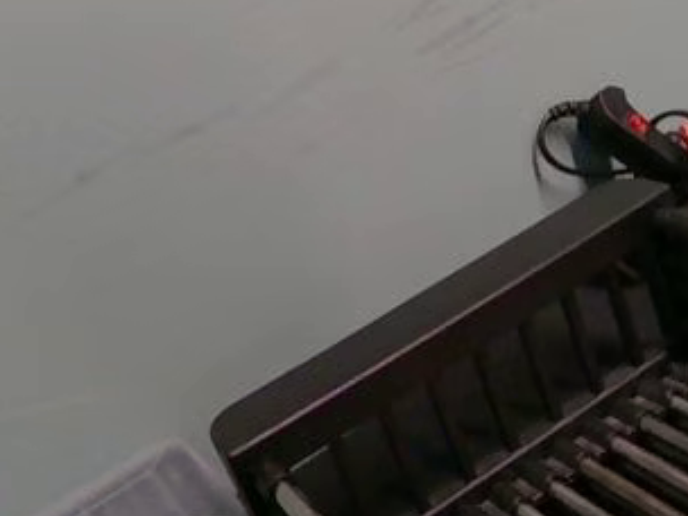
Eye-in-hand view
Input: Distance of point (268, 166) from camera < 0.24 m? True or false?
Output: false
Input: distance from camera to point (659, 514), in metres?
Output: 0.354 m
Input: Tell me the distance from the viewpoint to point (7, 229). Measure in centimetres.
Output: 37.0 cm
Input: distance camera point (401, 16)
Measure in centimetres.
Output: 44.7 cm
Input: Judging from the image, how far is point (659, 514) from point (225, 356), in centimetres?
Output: 19.3 cm
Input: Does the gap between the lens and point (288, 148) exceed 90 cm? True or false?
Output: false
